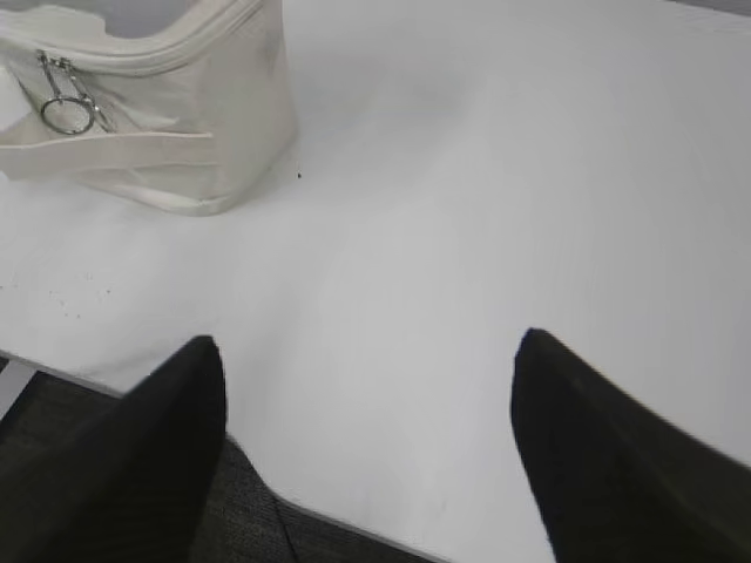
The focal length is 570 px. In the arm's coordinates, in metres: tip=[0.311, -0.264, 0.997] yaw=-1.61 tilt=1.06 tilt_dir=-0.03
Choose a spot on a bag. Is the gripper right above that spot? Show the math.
Bag: at (157, 102)
Spot straight below the gripper: (369, 560)
Error right in the picture ≈ -0.124 m
Error up in the picture ≈ 0.232 m
Picture right, in the arm's axes = (cos(yaw), sin(yaw)) = (cos(-1.61), sin(-1.61)) = (-0.039, -0.999)
Picture up, in the arm's axes = (-sin(yaw), cos(yaw)) = (0.999, -0.039)
Move = error right * picture right + error up * picture up = -0.124 * (-0.039, -0.999) + 0.232 * (0.999, -0.039) = (0.237, 0.115) m
New position = tip + move = (0.311, -0.264) + (0.237, 0.115) = (0.548, -0.149) m
Length of the move = sqrt(0.237^2 + 0.115^2) = 0.263 m
Lined up (within 0.02 m)? 0.263 >= 0.02, so no
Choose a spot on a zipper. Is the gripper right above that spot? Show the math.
Zipper: at (181, 53)
Spot straight below the gripper: (369, 560)
Error right in the picture ≈ -0.103 m
Error up in the picture ≈ 0.237 m
Picture right, in the arm's axes = (cos(yaw), sin(yaw)) = (cos(-1.61), sin(-1.61)) = (-0.039, -0.999)
Picture up, in the arm's axes = (-sin(yaw), cos(yaw)) = (0.999, -0.039)
Move = error right * picture right + error up * picture up = -0.103 * (-0.039, -0.999) + 0.237 * (0.999, -0.039) = (0.241, 0.094) m
New position = tip + move = (0.311, -0.264) + (0.241, 0.094) = (0.552, -0.170) m
Length of the move = sqrt(0.241^2 + 0.094^2) = 0.259 m
Lined up (within 0.02 m)? 0.259 >= 0.02, so no
